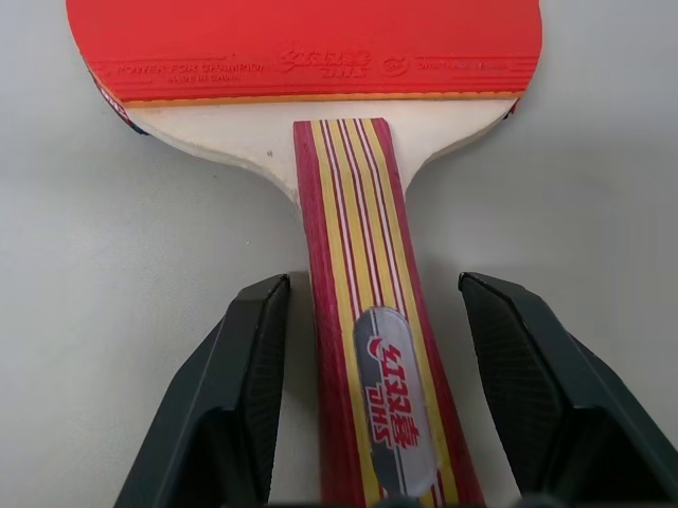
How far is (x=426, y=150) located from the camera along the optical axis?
0.362 ft

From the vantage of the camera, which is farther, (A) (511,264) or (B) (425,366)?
(A) (511,264)

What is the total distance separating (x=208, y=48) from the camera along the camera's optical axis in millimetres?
109

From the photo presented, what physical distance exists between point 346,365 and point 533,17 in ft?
0.406

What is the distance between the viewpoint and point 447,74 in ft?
0.383

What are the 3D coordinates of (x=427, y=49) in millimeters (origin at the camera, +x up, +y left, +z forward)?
(59, -27, 118)

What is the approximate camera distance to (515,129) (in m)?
0.133

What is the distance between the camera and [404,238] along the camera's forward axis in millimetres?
94

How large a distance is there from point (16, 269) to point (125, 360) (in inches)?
1.41

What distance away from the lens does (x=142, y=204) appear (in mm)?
110

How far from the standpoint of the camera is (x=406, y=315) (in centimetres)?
8.4

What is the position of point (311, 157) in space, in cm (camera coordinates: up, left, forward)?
(2.3, 0.5, 9.7)

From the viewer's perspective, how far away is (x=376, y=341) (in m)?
0.081

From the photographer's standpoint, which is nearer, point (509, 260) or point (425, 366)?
point (425, 366)

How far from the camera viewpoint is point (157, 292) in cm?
10.2

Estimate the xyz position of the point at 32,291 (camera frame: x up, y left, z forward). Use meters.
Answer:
(-0.009, 0.072, 0.099)

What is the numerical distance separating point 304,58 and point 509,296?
8.1 cm

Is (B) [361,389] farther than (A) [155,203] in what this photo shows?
No

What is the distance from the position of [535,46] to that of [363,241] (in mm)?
89

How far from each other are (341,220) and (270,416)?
0.140 ft

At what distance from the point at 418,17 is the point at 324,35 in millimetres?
30
